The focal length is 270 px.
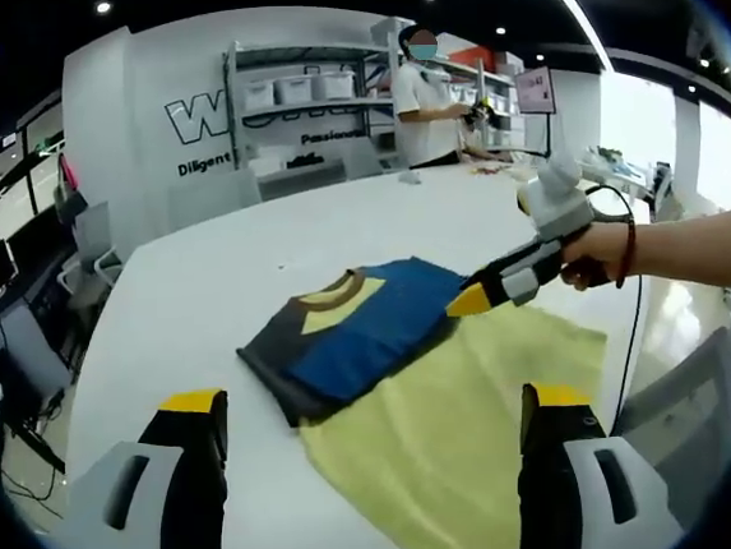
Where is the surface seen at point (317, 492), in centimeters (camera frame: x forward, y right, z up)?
(17.9, -4.2, -19.2)

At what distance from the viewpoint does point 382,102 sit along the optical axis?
86.44 inches

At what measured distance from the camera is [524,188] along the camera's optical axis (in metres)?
0.222

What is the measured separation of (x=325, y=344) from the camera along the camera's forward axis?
337 mm

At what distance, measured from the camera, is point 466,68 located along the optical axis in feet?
8.181

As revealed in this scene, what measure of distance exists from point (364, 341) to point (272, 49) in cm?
238.7

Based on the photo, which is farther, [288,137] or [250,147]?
[288,137]

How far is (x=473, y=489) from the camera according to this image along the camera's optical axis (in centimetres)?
16.6

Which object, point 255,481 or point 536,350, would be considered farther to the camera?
point 536,350

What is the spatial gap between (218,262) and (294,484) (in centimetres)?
53.7

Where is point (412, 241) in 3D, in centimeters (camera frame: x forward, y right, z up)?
(59.1, 10.5, 7.2)

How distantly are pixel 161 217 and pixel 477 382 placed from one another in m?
2.765

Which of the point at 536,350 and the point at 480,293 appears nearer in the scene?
the point at 480,293

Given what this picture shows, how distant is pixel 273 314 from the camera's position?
0.403 meters

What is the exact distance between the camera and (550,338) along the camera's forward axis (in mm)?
303

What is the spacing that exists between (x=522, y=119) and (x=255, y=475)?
5283 mm

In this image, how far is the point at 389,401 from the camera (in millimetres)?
261

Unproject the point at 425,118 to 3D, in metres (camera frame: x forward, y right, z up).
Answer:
(1.301, 0.338, 0.866)

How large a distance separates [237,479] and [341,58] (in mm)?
3237

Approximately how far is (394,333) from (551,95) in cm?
194.0

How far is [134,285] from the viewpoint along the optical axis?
0.521m

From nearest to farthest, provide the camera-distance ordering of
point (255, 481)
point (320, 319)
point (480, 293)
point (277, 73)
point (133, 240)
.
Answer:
point (255, 481), point (480, 293), point (320, 319), point (133, 240), point (277, 73)

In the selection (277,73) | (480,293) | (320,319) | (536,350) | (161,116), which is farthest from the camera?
(277,73)
